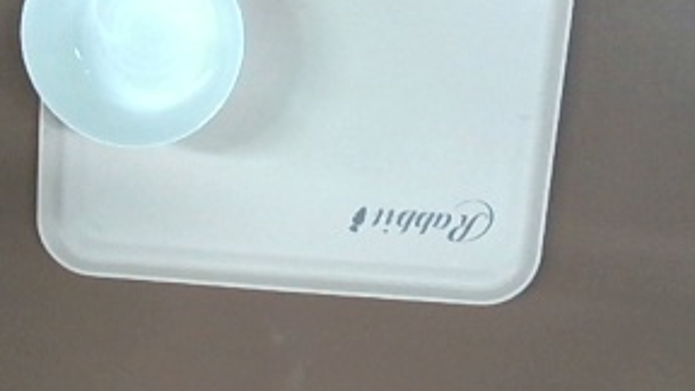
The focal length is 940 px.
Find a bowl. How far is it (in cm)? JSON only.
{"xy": [133, 37], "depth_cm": 54.1}
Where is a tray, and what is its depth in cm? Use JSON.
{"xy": [462, 138], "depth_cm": 56.4}
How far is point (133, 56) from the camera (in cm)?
54.3
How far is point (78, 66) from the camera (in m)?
0.532
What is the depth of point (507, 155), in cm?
56.6
